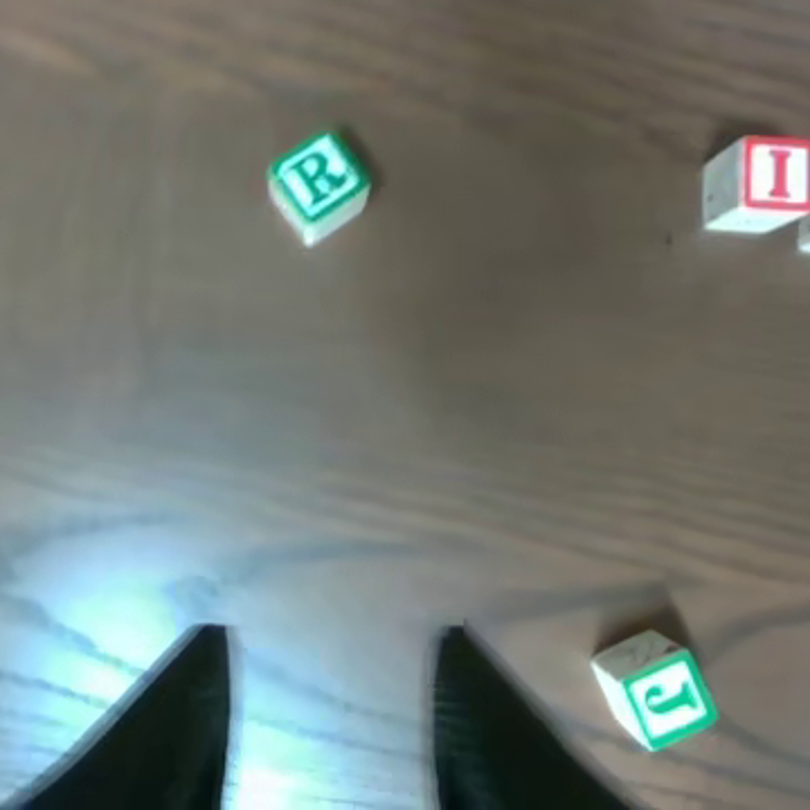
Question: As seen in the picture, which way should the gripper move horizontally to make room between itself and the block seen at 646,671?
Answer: Left

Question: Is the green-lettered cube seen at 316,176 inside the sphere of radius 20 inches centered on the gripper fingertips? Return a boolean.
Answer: True

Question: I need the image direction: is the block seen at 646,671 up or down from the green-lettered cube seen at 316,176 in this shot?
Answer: Down

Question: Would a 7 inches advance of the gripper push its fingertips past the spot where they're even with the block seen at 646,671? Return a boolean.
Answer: True

